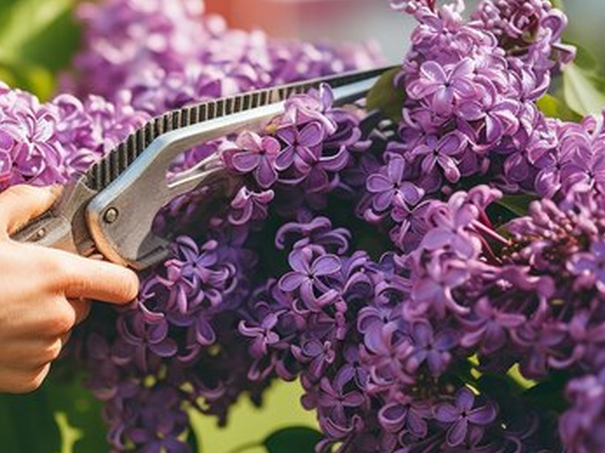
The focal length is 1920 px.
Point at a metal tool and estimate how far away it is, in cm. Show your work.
Location: (149, 176)
Endpoints: (16, 239), (386, 68)
Size in the image = √((386 - 16)² + (239 - 68)²) = 408 px
Actual size ≈ 17.5 cm
Distance = focal length × actual size / size in the image = 1920 × 17.5 / 408 = 82.4 cm
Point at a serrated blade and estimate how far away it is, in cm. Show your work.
Location: (199, 114)
Endpoints: (84, 176), (370, 72)
Size in the image = √((370 - 84)² + (176 - 72)²) = 304 px
Actual size ≈ 13.1 cm
Distance = focal length × actual size / size in the image = 1920 × 13.1 / 304 = 82.7 cm
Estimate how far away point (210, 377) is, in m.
0.89
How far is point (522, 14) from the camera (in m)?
0.84
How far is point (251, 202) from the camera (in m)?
0.84
